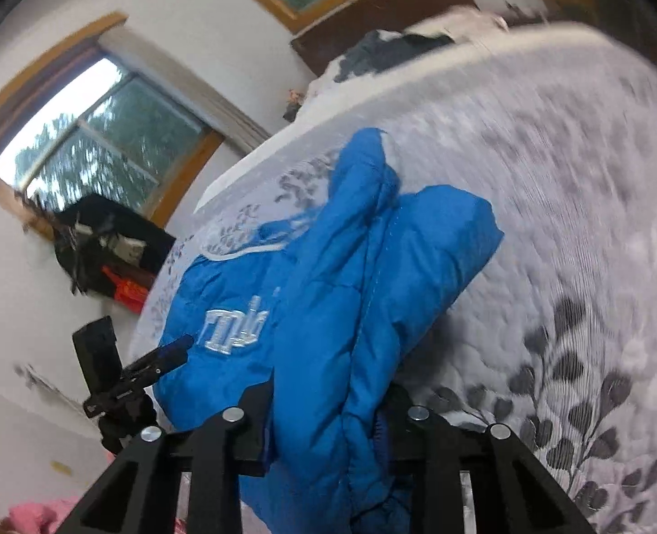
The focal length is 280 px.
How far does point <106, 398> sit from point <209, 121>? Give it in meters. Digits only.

2.327

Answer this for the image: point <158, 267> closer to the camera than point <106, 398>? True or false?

False

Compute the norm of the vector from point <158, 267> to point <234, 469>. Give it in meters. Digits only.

1.603

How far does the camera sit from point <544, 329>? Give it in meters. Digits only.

0.135

